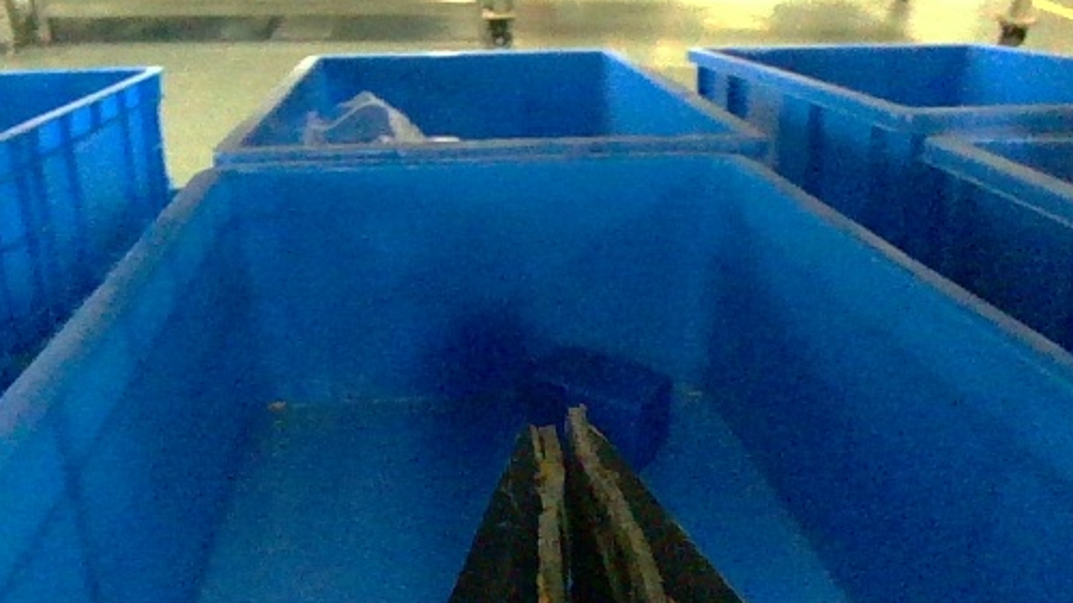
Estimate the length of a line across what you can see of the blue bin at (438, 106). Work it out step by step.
Real span ≈ 33.7 cm
Edge pixels: (259, 110), (699, 102)
Span in pixels = √((699 − 259)² + (110 − 102)²) = 440 px
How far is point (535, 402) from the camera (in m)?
0.498
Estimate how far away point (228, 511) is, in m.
0.452
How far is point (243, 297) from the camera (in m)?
0.505
